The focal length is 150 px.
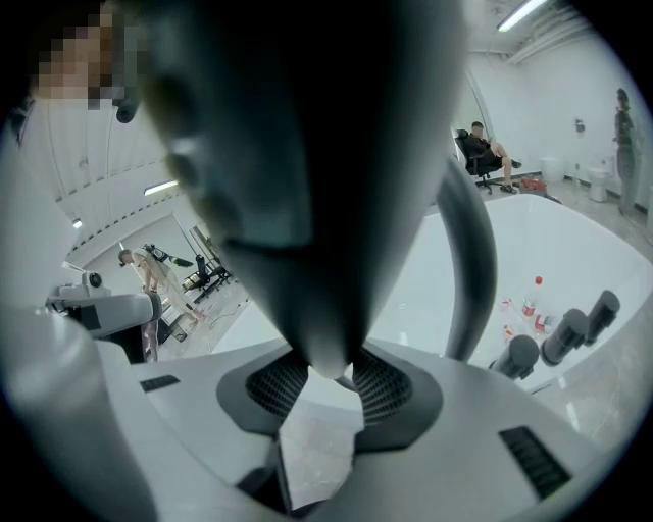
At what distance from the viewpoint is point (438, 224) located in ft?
2.269

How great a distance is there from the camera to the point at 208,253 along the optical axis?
3896mm
